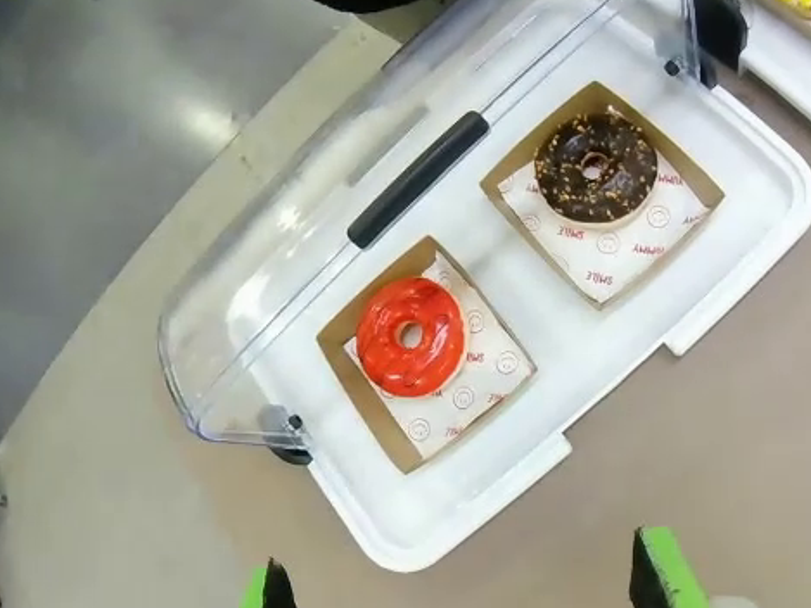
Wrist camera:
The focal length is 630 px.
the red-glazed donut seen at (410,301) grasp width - 8.7 cm
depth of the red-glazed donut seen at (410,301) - 48.4 cm
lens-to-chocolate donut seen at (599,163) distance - 44.4 cm
